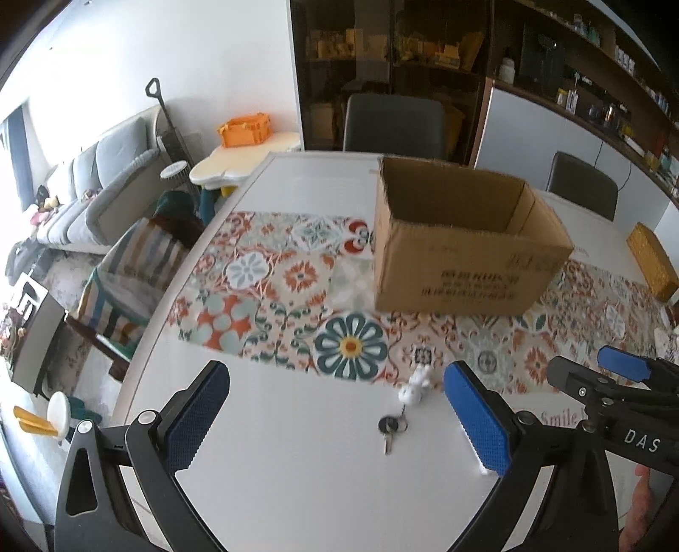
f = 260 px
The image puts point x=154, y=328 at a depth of 13 in.
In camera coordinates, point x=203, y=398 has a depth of 3 in.
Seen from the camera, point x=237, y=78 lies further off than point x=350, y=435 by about 35 in.
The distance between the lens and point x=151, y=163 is 54 in.
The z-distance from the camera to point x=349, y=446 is 10 in.
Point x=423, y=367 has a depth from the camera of 11 in.
